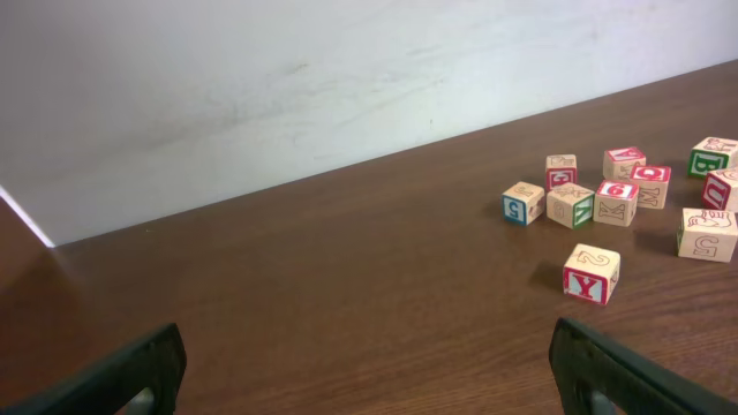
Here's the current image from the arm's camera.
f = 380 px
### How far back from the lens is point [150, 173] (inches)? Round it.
approx. 24 inches

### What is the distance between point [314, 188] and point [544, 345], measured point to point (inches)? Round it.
approx. 16 inches

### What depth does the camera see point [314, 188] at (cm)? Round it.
approx. 59 centimetres

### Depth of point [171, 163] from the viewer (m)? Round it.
approx. 0.61 metres

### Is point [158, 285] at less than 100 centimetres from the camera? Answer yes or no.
yes

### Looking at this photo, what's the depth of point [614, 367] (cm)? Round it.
approx. 7 centimetres

